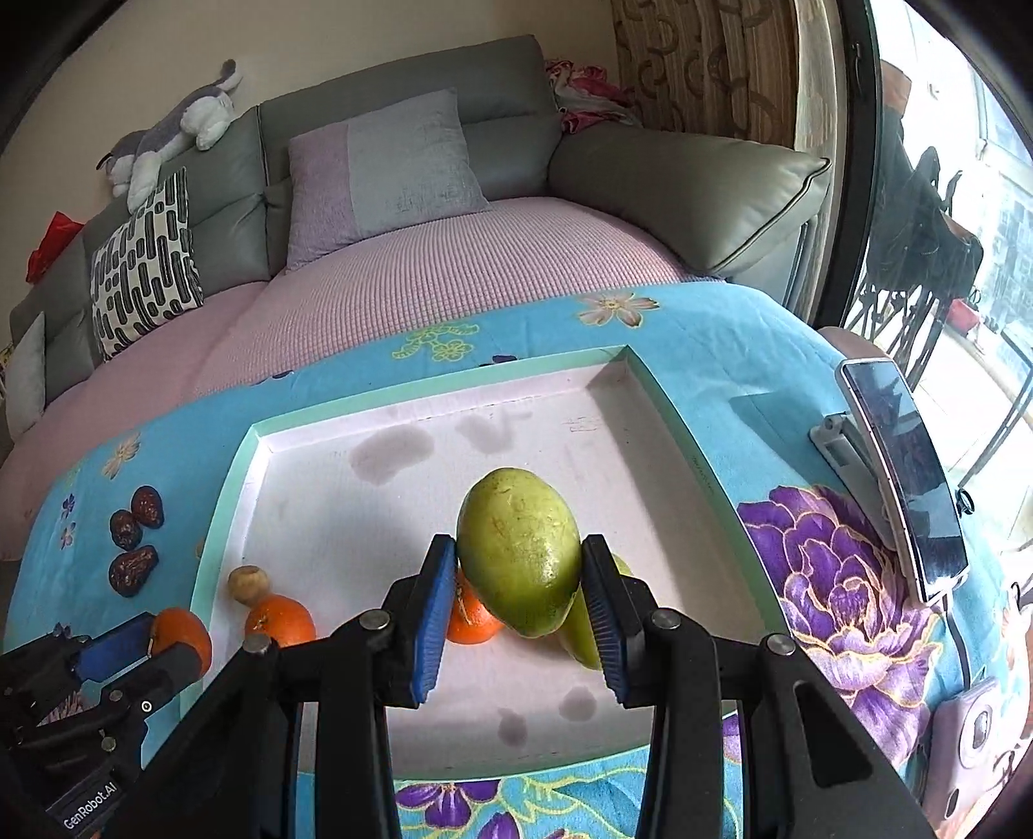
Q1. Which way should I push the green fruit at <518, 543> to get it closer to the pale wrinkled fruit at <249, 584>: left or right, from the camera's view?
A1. left

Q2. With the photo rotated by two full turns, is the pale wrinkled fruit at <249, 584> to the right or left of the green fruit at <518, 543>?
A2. left

